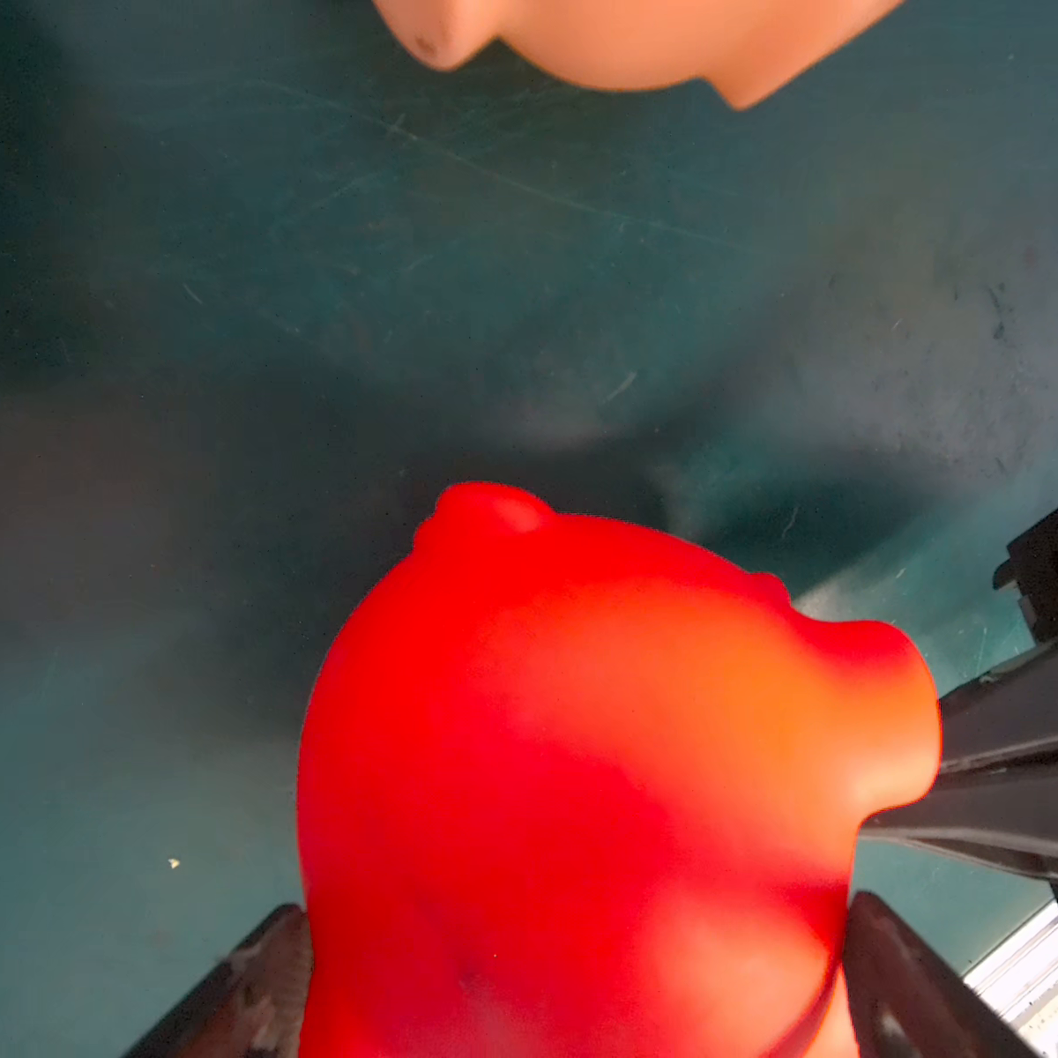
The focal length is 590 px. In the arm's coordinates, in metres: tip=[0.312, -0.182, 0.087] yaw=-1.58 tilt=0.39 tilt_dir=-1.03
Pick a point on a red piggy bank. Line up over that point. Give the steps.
Red piggy bank: at (603, 755)
Going straight down, the gripper lands at: (574, 883)
Offset right in the image ≈ 0.003 m
Offset up in the image ≈ 0.025 m
Image right, in the arm's axes = (cos(yaw), sin(yaw)) = (cos(-1.58), sin(-1.58)) = (-0.009, -1.000)
Image up, in the arm's axes = (-sin(yaw), cos(yaw)) = (1.000, -0.009)
Move = offset right × image right + offset up × image up = 0.003 × (-0.009, -1.000) + 0.025 × (1.000, -0.009) = (0.025, -0.003) m
Goal = tip + move = (0.312, -0.182) + (0.025, -0.003) = (0.337, -0.185) m
Distance to move = √(0.025² + (-0.003)²) = 0.025 m
Lined up before the move (within 0.02 m)? 0.025 ≥ 0.02, so no
